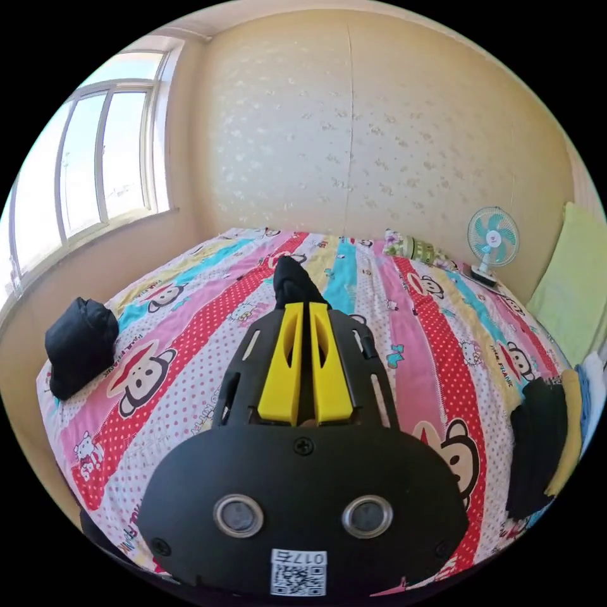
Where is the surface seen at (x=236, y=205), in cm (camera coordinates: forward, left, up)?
(121.9, 54.6, 83.6)

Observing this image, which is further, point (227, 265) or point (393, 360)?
point (227, 265)

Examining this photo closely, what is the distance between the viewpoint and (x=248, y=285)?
0.630 meters

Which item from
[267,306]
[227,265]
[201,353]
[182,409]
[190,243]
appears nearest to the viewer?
[182,409]

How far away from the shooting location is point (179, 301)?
548mm

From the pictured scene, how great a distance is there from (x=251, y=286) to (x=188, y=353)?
1.067ft

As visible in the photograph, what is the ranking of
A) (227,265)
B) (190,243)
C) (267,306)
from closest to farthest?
(267,306), (227,265), (190,243)

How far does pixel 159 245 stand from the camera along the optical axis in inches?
40.93

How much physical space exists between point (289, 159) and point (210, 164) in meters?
0.701

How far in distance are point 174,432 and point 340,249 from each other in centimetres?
102.1

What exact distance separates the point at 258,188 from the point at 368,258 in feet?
3.114

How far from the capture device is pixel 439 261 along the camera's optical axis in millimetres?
851

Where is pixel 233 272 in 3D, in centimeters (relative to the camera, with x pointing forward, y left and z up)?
(71.1, 30.4, 15.9)

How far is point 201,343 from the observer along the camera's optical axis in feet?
1.350

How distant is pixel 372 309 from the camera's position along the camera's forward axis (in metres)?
0.549

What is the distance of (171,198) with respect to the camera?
1.010 m

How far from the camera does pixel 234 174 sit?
1.073m

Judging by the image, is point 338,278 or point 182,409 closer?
point 182,409

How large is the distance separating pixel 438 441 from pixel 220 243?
51.03 inches

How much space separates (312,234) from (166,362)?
42.80 inches

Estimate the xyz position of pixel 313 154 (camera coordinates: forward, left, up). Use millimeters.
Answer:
(892, -52, 1002)

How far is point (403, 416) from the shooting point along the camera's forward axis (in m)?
0.288
